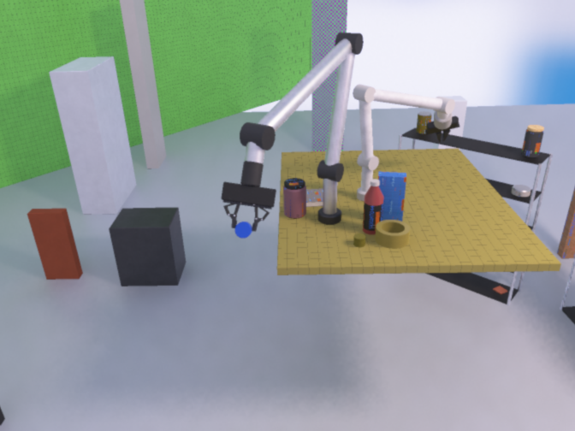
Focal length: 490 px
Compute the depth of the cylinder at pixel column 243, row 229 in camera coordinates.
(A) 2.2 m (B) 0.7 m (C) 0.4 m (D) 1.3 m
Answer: (D)
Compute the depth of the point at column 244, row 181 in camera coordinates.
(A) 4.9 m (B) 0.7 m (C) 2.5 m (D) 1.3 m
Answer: (D)
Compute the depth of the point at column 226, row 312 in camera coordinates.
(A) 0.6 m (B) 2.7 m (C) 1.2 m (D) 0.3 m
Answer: (B)
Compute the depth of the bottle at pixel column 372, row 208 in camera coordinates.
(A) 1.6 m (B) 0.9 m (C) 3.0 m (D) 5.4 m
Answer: (A)
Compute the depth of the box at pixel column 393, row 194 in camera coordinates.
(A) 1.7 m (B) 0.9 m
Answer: (A)
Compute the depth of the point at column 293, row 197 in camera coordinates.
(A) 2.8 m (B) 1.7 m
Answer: (B)
